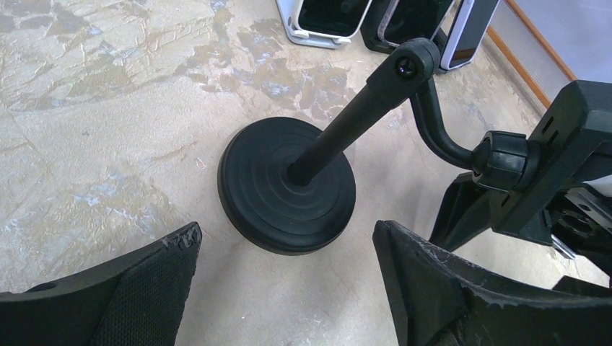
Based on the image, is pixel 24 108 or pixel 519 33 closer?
pixel 24 108

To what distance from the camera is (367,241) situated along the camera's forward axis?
0.26m

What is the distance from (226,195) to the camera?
21.3 cm

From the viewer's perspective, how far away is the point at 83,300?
71mm

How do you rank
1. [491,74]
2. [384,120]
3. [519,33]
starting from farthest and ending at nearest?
[519,33]
[491,74]
[384,120]

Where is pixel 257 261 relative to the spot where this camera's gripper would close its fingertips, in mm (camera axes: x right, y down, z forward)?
(-30, 35, 68)

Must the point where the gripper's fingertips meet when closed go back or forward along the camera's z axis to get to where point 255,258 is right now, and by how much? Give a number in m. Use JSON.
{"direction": "forward", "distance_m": 0.069}

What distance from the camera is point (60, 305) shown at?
65 millimetres

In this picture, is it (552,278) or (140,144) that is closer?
(140,144)

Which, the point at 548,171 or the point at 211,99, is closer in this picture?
the point at 548,171

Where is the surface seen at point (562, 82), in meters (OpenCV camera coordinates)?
(0.469, -0.174, 0.571)

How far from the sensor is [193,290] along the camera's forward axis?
0.19 metres

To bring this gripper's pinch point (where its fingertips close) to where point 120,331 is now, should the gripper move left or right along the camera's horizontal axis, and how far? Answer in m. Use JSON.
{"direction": "left", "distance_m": 0.045}

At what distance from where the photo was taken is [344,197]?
0.824 ft

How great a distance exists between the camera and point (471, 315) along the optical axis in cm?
7.3

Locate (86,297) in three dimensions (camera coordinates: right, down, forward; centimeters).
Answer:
(-5.3, 2.9, 7.2)

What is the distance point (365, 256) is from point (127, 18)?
0.896 ft

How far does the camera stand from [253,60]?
11.25 inches

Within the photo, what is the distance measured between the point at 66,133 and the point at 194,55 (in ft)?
0.38

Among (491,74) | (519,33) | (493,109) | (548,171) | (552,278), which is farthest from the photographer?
(519,33)

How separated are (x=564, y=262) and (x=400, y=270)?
1.237 ft

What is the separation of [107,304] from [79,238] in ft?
0.42

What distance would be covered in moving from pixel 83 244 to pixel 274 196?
11.7cm

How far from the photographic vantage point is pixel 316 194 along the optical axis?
237 millimetres

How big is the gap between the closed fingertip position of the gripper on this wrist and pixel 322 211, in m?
0.09

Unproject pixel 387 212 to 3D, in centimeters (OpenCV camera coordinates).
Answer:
(7.1, 3.3, 28.5)

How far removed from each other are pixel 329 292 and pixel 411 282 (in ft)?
0.41
